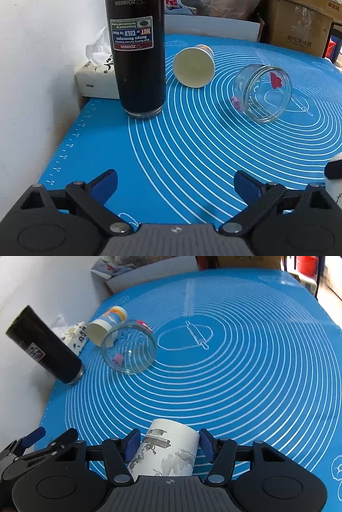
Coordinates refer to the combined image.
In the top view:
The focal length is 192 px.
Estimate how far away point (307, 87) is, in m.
0.343
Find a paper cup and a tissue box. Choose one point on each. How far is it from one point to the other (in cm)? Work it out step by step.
Paper cup: at (193, 66), depth ≈ 29.6 cm
Tissue box: at (95, 79), depth ≈ 27.1 cm
Offset across the image ≈ 15.6 cm
Depth offset = 29.6 − 27.1 = 2.5 cm
Distance = √(offset across the image² + depth offset²) = √(15.6² + 2.5²) = 15.8 cm
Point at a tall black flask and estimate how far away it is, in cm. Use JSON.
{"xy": [135, 44], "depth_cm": 18.1}
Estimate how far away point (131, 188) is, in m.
0.182
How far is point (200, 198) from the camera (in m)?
0.175
